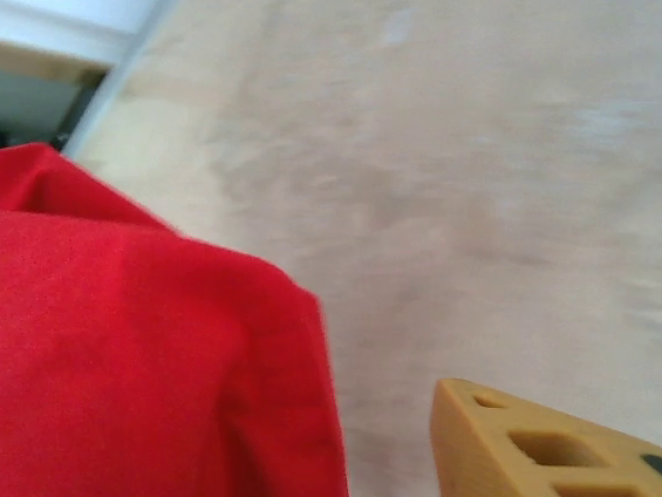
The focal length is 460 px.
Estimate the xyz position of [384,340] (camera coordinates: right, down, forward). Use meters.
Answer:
(0.025, 0.043, 0.220)

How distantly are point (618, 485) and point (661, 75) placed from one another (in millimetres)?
130

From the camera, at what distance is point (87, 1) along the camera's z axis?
48.0 cm

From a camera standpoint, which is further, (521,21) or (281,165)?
(281,165)

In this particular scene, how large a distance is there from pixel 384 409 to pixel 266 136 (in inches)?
6.70

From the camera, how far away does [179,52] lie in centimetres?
36.1

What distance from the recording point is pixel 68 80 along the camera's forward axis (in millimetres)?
586

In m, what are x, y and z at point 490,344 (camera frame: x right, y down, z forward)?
(0.062, 0.037, 0.183)

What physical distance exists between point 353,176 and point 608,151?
112 millimetres

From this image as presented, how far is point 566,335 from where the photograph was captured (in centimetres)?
16.2

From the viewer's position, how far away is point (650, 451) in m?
0.07

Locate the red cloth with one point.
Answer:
[118,356]

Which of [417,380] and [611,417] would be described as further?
[417,380]

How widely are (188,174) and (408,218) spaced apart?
0.702 ft

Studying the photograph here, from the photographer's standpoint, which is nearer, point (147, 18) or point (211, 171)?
point (211, 171)

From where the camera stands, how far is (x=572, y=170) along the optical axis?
0.16 metres

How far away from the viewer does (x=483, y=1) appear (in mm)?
178

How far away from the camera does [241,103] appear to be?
300 mm
